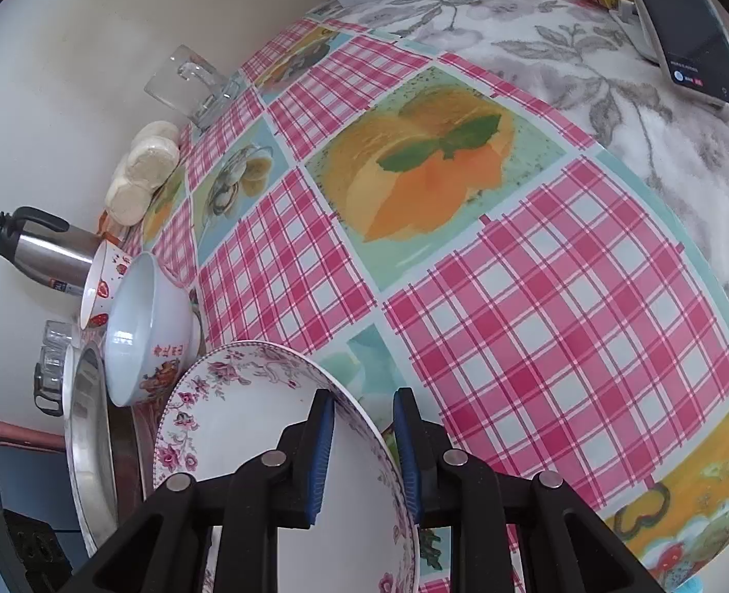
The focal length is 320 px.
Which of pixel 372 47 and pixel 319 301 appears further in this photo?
pixel 372 47

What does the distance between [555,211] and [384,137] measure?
4.23 inches

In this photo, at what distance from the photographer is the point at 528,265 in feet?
0.37

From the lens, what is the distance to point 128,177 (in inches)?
13.28

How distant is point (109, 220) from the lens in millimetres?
405

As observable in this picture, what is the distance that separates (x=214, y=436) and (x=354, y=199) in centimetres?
16.6

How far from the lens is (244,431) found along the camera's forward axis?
16.0 cm

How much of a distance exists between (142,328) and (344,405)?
21.2 centimetres

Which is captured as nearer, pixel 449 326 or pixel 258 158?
pixel 449 326

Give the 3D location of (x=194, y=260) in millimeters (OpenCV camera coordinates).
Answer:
(-151, -34, 251)

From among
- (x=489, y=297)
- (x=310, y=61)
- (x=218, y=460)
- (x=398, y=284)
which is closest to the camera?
(x=489, y=297)

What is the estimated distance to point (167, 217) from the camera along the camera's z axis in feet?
1.05

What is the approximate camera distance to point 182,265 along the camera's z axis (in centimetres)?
26.1

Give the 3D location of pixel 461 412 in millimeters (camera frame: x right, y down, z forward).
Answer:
(38, 44, 113)

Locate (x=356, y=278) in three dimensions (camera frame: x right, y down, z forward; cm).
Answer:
(-0.4, -0.9, 15.5)

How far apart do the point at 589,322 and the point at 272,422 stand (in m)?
0.15

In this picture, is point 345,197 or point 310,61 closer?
point 345,197

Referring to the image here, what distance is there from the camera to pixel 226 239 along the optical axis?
0.23 metres

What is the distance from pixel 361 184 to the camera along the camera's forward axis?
171 millimetres

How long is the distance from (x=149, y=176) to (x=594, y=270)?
50.0 cm

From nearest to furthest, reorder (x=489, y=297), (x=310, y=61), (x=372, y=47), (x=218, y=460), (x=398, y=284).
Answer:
(x=489, y=297) → (x=398, y=284) → (x=218, y=460) → (x=372, y=47) → (x=310, y=61)

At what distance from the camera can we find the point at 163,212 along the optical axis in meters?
0.33

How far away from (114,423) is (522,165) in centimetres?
30.5
